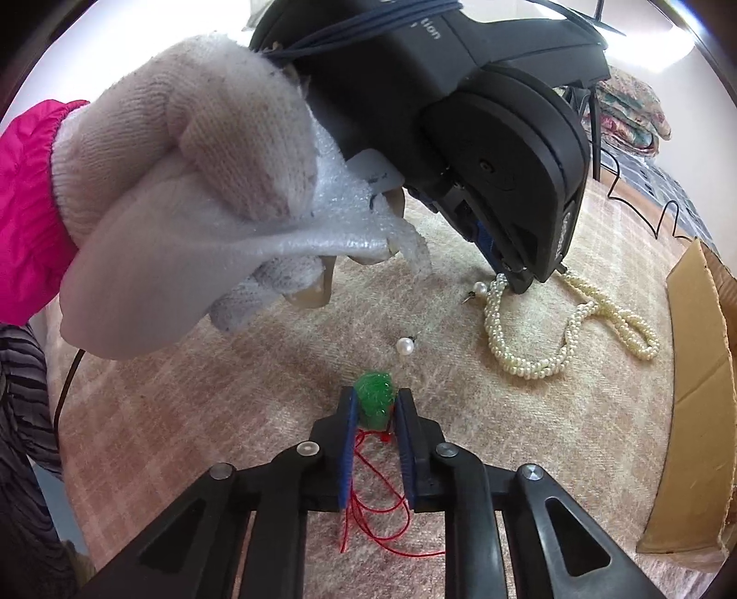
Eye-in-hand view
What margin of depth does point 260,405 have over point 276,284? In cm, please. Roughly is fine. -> 4
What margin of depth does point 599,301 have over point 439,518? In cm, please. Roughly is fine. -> 5
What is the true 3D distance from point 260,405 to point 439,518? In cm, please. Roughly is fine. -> 10
